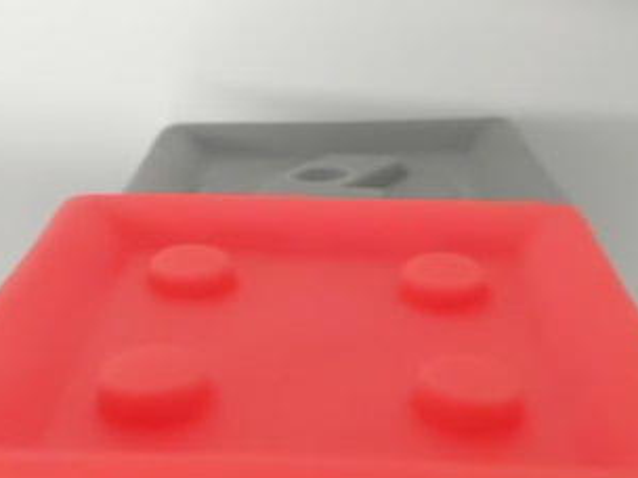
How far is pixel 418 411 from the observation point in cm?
7.6

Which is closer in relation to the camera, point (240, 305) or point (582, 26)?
point (240, 305)

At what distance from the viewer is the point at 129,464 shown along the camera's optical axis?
7.0 centimetres

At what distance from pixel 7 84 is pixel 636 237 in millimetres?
101

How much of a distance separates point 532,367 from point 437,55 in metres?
0.087

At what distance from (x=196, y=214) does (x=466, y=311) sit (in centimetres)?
2.8

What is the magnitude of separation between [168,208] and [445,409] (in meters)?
0.040

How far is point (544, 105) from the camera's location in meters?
0.162

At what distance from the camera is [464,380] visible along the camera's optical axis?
76 mm

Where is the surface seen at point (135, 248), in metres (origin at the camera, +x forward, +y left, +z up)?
(0.100, 0.017, -0.001)

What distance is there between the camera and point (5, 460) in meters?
0.070

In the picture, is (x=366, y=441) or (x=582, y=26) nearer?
(x=366, y=441)

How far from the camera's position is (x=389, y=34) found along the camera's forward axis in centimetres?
16.0

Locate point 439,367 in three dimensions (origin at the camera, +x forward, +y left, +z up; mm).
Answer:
(77, -9, -9)

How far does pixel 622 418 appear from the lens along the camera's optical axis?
76 millimetres

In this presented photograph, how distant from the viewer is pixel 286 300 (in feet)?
0.300

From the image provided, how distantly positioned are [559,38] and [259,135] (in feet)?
0.156

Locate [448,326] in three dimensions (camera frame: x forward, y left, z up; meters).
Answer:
(0.088, -0.011, -0.007)

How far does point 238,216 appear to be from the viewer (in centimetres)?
10.3
